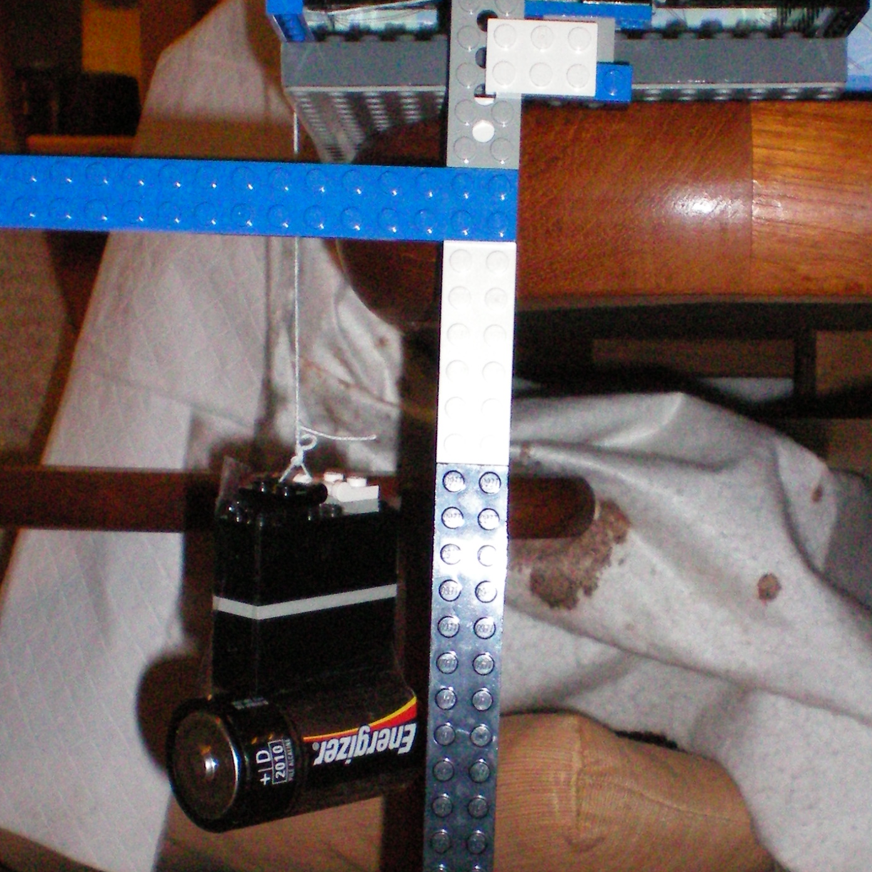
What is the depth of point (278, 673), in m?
0.535
